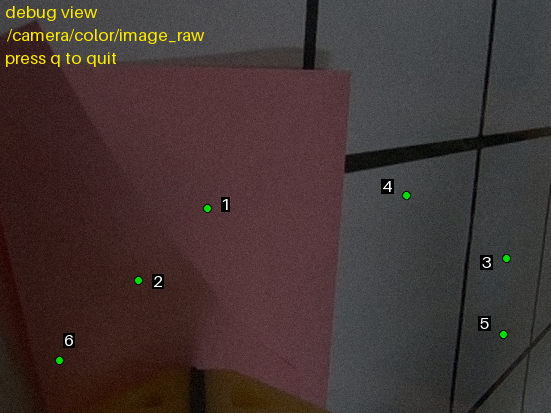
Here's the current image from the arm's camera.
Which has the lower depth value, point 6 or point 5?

point 6

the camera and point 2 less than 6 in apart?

yes

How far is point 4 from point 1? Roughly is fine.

about 3 in

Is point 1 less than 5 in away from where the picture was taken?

yes

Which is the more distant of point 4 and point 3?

point 3

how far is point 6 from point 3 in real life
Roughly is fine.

about 8 in

